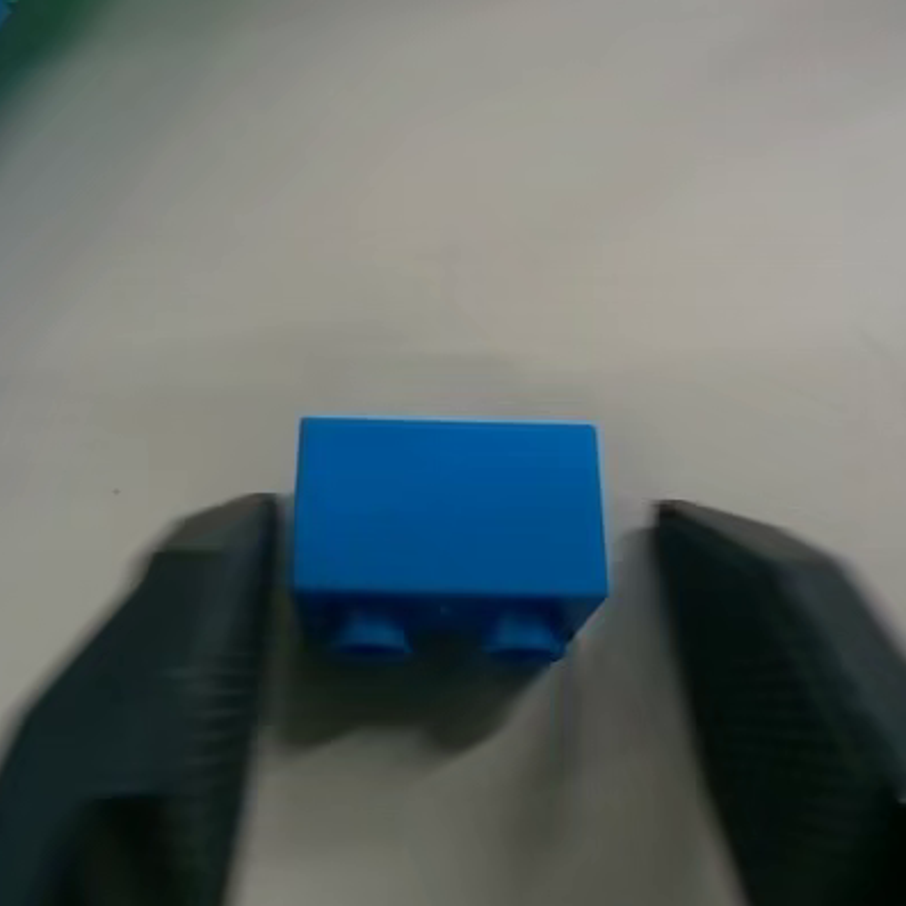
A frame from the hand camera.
Q: Can I get the width of the blue block at (x=437, y=528) (inches)? Tell me briefly.
A: I'd say 1.1 inches.
Q: Along the viewing direction, how far away is the blue block at (x=437, y=528) (inches)? Tell me briefly.
A: That's 3.4 inches.
